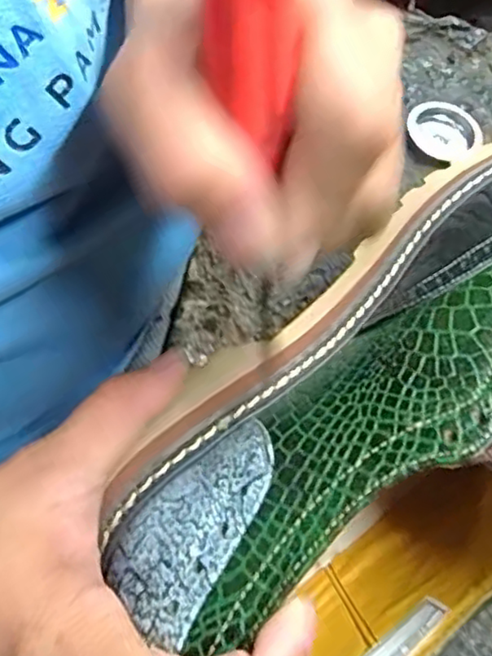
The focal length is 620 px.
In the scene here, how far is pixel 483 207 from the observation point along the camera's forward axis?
234 mm

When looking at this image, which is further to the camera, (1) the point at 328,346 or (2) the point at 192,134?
(1) the point at 328,346

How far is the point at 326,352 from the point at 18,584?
0.384ft

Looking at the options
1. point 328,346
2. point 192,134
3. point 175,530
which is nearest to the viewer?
point 192,134

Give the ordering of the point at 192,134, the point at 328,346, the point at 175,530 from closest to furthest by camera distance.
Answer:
the point at 192,134, the point at 175,530, the point at 328,346

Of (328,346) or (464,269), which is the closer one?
(464,269)

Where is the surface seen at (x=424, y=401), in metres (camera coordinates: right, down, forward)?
(0.052, 0.020, 0.181)

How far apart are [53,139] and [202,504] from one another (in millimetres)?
122

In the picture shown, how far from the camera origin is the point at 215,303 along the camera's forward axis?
0.32 m

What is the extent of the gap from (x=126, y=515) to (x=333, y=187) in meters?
0.12

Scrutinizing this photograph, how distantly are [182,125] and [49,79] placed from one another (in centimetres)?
6.7

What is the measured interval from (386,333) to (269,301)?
0.410ft

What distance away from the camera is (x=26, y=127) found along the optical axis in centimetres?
19.1

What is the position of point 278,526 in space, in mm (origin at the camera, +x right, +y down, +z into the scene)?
(9, 51, 177)

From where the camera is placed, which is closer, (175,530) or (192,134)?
(192,134)

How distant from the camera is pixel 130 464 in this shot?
0.702 feet

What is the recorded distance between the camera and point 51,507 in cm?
19.7

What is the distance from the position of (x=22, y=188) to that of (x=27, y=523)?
0.10 meters

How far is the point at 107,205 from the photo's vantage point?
0.765ft

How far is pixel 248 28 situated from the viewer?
0.13m

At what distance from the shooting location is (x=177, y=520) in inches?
7.59

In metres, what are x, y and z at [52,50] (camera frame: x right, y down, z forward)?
(-0.060, -0.087, 0.183)

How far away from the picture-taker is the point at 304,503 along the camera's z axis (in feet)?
0.58
